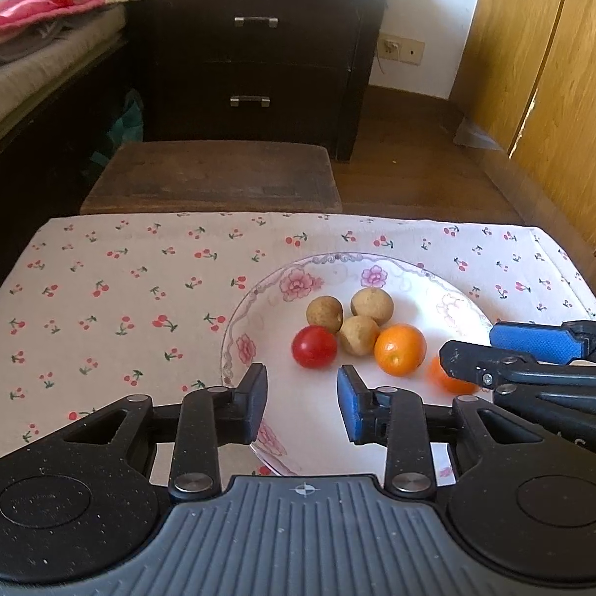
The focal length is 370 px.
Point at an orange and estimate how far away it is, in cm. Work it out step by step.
Location: (400, 347)
Opposite edges: (388, 373), (412, 325)
Size in the image = √((412 - 388)² + (373 - 325)²) = 54 px
Physical size ≈ 3.3 cm
Distance = focal length × physical size / size in the image = 370 × 3.3 / 54 = 22.6 cm
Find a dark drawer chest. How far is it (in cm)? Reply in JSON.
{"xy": [265, 53], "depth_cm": 69.5}
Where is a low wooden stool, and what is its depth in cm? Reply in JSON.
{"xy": [147, 176], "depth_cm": 37.6}
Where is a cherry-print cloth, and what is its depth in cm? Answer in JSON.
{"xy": [112, 307], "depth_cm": 25.1}
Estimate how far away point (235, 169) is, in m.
0.398
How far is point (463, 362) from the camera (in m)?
0.160
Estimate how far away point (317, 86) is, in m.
0.775
